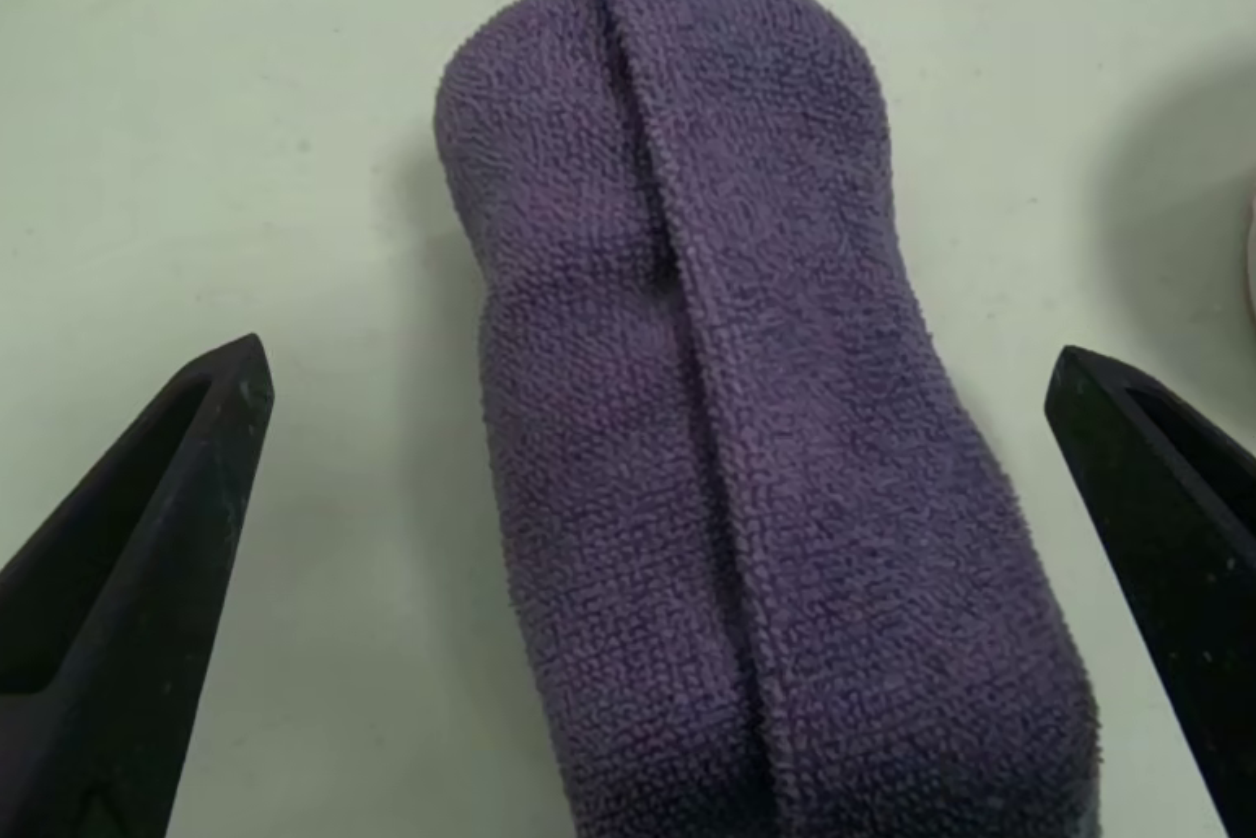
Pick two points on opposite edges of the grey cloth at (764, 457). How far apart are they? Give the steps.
Actual size ≈ 4.9 cm
Edges: (503, 529), (958, 404)
Apparent size = sqrt((958 - 503)^2 + (529 - 404)^2) = 472 px
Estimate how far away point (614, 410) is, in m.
0.10
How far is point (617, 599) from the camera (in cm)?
10.1
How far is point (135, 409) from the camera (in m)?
0.17
